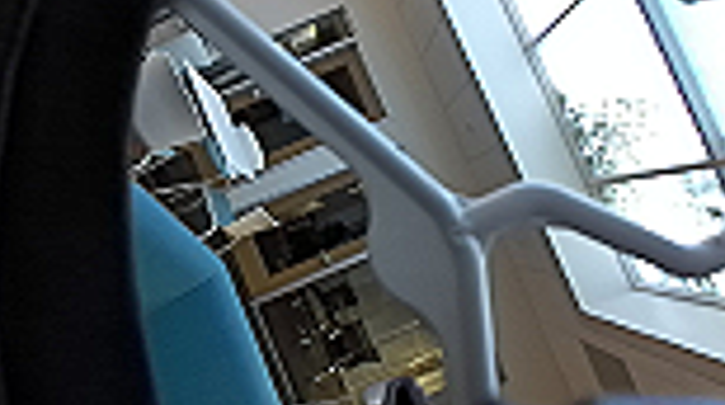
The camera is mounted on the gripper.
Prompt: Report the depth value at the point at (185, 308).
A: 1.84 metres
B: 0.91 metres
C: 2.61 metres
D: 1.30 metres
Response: D

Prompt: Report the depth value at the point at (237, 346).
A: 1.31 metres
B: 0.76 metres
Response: A

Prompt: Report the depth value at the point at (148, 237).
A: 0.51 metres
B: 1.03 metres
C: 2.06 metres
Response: B

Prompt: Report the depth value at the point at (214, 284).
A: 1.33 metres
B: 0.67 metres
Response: A

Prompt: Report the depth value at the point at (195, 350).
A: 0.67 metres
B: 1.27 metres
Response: B

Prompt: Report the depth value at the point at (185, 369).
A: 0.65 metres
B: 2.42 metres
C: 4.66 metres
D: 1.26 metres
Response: D

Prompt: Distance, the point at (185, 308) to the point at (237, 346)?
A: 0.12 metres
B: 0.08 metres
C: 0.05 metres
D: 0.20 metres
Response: D

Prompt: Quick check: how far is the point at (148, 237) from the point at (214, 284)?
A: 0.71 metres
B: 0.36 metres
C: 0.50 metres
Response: B

